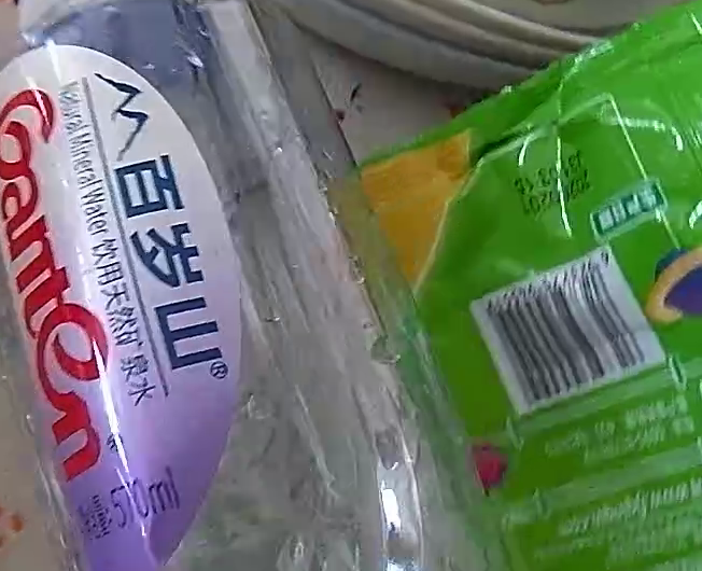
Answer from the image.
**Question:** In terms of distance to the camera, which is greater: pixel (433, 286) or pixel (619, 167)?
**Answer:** pixel (433, 286)

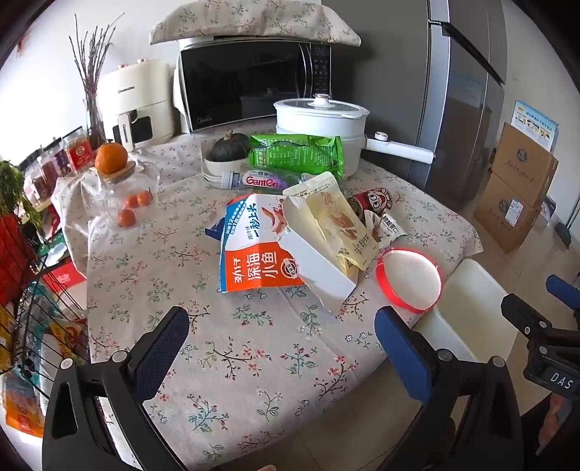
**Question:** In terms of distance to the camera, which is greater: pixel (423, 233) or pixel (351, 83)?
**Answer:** pixel (351, 83)

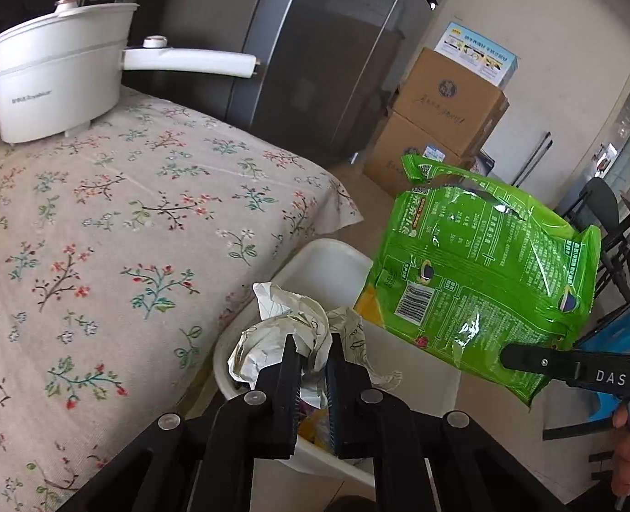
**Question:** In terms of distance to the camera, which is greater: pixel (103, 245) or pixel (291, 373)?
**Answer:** pixel (103, 245)

